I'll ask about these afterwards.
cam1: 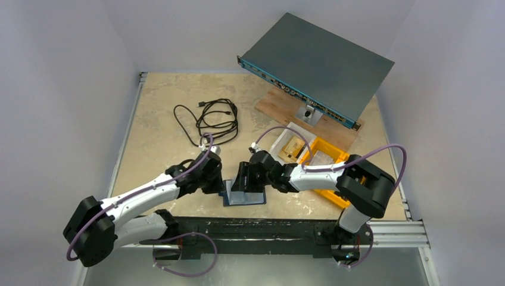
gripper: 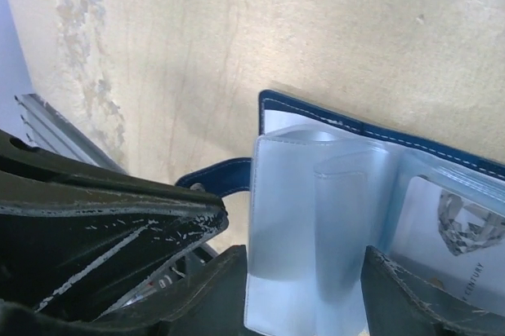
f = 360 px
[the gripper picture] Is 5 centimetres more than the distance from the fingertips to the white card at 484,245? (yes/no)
no
